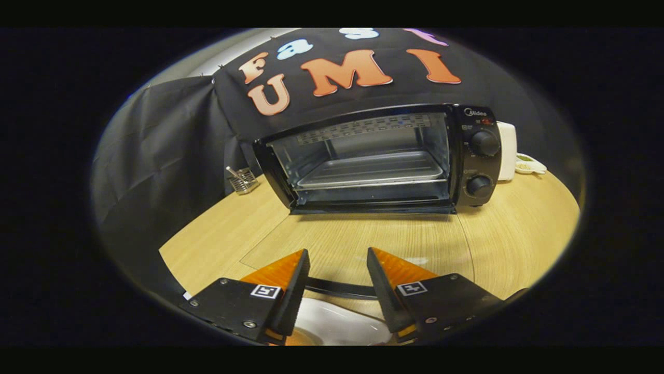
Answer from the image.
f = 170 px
Out of point (311, 222) and point (333, 304), the one further from the camera is point (311, 222).
From the camera's viewpoint, the farther of point (356, 103) and point (276, 294) is point (356, 103).
Looking through the camera, point (462, 268) is about 5.3 inches away.
Relative to the camera, point (260, 156) sits at a depth of 10.5 inches.
Point (420, 294) has a depth from the camera of 2.5 inches.
The distance separating point (276, 294) and point (356, 103) is roughly 31.6 inches.
